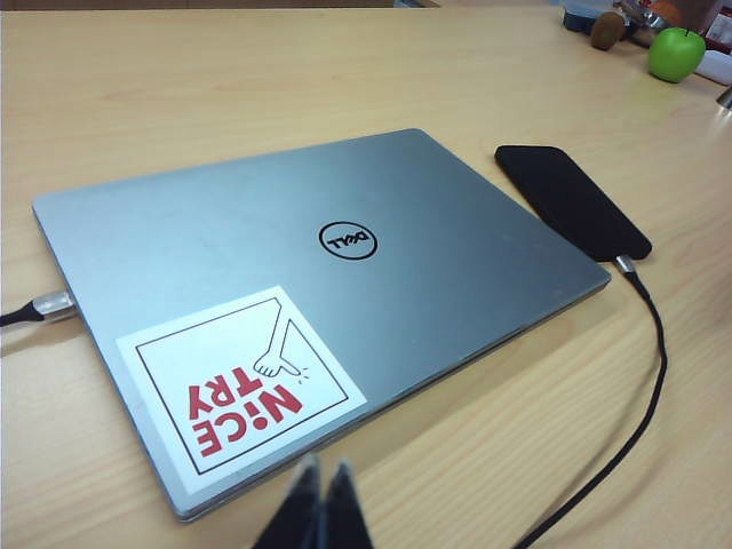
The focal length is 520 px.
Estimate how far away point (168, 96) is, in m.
0.488
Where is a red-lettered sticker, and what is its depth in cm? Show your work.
Location: (237, 378)
Edges: (152, 418), (318, 336)
Apparent span = √((318 − 152)² + (418 − 336)²) = 185 px
Real span ≈ 9.0 cm
Depth = focal length × real span / apparent span = 520 × 9.0 / 185 = 25.3 cm
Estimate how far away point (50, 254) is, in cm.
31.7
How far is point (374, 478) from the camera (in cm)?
25.2
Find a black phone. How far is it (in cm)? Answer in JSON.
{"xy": [567, 200], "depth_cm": 47.1}
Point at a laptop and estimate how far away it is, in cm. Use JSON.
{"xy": [268, 297], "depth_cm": 29.7}
